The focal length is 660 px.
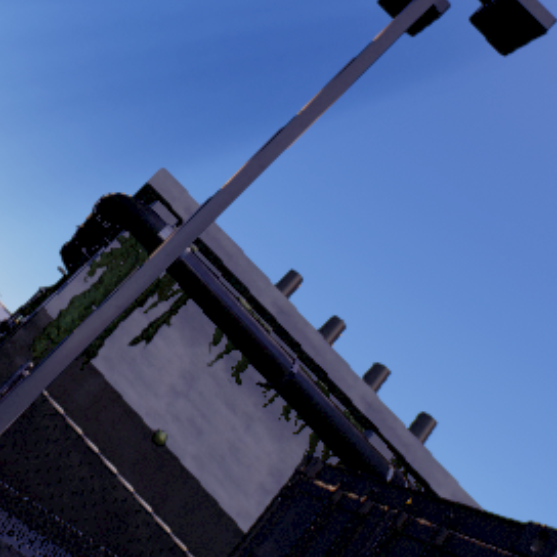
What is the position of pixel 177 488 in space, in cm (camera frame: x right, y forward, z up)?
(-325, 2067, -606)

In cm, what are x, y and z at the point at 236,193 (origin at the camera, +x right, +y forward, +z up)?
(-44, 641, 86)

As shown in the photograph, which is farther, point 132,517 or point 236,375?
point 236,375

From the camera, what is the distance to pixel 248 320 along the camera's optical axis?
806 inches

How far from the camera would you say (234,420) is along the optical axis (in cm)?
2165

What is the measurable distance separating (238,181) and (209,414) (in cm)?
1582

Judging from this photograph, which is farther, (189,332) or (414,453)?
(414,453)

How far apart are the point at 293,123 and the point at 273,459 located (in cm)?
1683

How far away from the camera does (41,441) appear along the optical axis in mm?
19068

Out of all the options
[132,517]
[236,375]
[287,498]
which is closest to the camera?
[287,498]

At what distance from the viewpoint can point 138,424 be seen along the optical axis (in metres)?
20.3

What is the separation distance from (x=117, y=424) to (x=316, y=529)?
16.1m

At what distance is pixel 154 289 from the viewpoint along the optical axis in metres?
20.8

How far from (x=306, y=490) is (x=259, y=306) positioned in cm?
1630

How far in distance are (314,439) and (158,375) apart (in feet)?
17.7

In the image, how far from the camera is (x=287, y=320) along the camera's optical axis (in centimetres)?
2168

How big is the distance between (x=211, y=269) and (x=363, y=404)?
621cm

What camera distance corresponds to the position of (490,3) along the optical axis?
8.10 m

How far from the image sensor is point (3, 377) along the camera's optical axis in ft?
59.9

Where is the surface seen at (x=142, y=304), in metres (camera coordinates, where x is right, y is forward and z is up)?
(-4.40, 20.67, -0.73)

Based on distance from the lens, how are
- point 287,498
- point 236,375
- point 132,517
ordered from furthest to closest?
point 236,375, point 132,517, point 287,498

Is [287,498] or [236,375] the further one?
[236,375]

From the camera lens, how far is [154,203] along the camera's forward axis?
20.7 metres
